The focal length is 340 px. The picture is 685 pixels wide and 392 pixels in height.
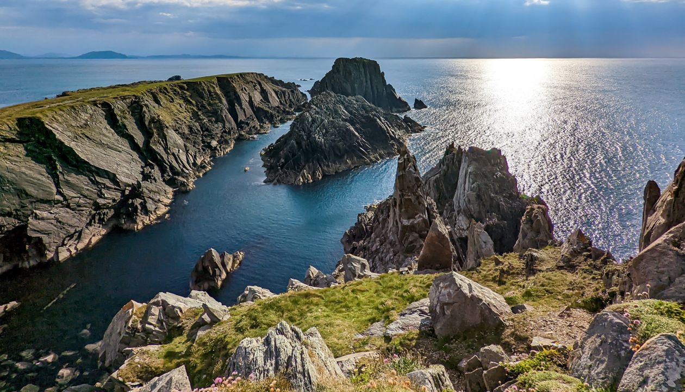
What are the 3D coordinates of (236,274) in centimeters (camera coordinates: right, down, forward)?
(-1878, 1386, 6081)

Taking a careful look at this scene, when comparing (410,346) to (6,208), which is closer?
(410,346)

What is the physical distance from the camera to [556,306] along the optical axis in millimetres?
20156

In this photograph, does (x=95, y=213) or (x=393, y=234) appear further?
(x=95, y=213)

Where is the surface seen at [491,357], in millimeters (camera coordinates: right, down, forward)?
(6354, 6863, 14578)

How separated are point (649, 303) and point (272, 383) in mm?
13479

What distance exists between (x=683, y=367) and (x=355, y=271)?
3314 cm

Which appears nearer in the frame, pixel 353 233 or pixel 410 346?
pixel 410 346

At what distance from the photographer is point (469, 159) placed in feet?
191

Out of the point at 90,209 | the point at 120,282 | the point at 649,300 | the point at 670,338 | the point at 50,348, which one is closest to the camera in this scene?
the point at 670,338

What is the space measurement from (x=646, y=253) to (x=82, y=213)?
9011 cm

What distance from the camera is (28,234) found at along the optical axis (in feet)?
206

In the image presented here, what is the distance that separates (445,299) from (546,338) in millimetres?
4947

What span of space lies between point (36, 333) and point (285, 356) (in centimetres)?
5060

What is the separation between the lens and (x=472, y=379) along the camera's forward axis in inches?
567

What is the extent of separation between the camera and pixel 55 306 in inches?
2000

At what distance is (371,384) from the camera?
38.3 ft

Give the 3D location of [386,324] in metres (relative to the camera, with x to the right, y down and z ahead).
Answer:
(2.75, 8.03, 21.48)

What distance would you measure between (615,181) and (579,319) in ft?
260

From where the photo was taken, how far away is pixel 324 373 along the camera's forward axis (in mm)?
12781

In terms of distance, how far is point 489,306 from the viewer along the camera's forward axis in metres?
18.3

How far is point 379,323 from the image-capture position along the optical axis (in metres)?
21.9

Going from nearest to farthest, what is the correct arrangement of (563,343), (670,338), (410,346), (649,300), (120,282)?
(670,338)
(649,300)
(563,343)
(410,346)
(120,282)
